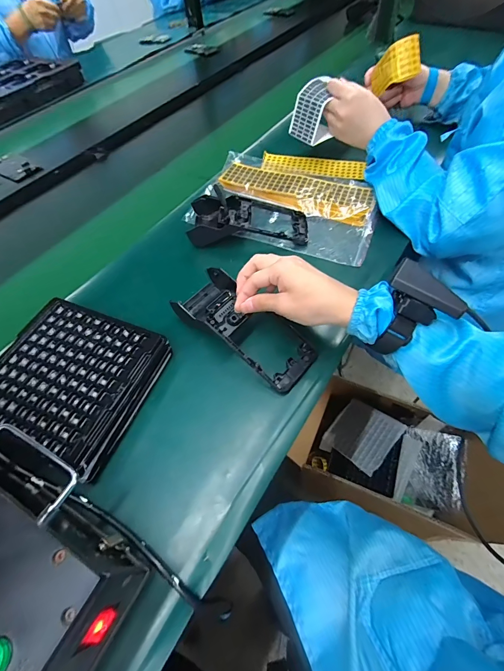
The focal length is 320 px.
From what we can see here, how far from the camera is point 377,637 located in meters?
0.361

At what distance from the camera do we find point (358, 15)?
3.594ft

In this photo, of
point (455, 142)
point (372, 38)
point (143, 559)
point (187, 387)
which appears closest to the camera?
point (143, 559)

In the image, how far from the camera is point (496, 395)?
298 mm

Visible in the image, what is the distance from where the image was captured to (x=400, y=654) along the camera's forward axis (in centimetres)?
33.1

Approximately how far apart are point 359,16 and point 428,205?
1103 millimetres

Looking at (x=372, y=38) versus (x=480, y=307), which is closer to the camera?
(x=480, y=307)

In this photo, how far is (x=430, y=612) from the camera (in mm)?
345

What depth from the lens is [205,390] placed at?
0.381 metres

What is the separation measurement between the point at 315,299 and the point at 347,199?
0.926 feet

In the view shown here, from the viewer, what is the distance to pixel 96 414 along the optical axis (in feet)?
1.060

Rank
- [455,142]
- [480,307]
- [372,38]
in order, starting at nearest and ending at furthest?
[455,142] → [480,307] → [372,38]

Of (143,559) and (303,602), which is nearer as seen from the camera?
(143,559)

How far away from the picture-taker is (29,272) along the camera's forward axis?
23.28 inches

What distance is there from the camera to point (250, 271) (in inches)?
14.99

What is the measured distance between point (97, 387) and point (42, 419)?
5.7 cm

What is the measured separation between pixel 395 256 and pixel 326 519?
0.421 meters

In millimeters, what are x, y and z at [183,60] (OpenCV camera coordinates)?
(-236, -951, 1124)

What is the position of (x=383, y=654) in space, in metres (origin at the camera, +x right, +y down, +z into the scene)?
(0.141, 0.343, 0.348)

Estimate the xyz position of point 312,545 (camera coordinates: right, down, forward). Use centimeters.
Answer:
(8.7, 30.3, 46.7)

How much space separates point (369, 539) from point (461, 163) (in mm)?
517

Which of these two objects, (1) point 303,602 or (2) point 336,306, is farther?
(1) point 303,602

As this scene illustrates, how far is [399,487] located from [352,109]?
2.587 feet
